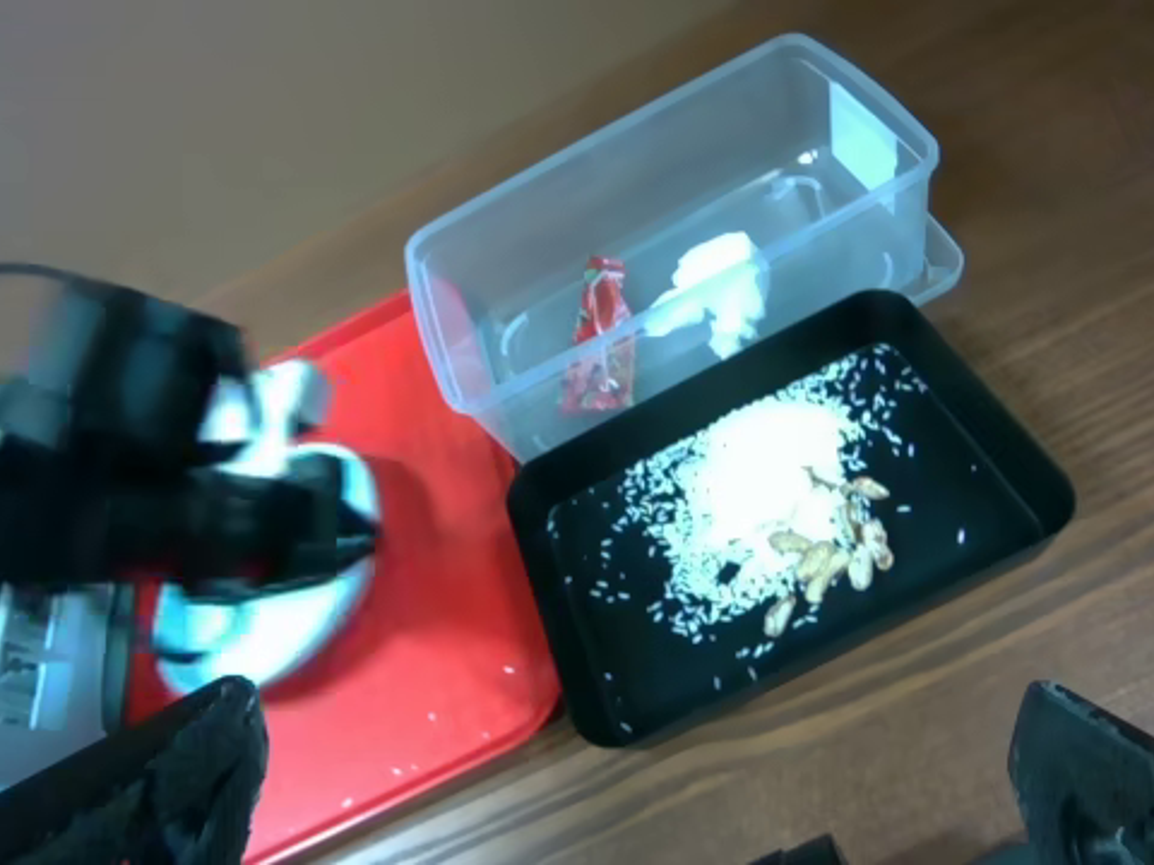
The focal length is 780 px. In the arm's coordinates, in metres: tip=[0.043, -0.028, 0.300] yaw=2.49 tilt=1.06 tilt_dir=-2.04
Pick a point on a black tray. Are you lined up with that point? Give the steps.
Black tray: pixel (1006, 491)
Going straight down, the gripper lands: below the image
Error right in the image ≈ 0.106 m
Error up in the image ≈ 0.183 m
Image right, in the arm's axes = (cos(yaw), sin(yaw)) = (cos(2.49), sin(2.49)) = (-0.795, 0.606)
Image up, in the arm's axes = (-sin(yaw), cos(yaw)) = (-0.606, -0.795)
Move = error right × image right + error up × image up = 0.106 × (-0.795, 0.606) + 0.183 × (-0.606, -0.795) = (-0.195, -0.081) m
Target = tip + move = (0.043, -0.028) + (-0.195, -0.081) = (-0.152, -0.109) m
Length of the move = √((-0.195)² + (-0.081)²) = 0.211 m
Lined up (within 0.02 m)? 0.211 ≥ 0.02, so no
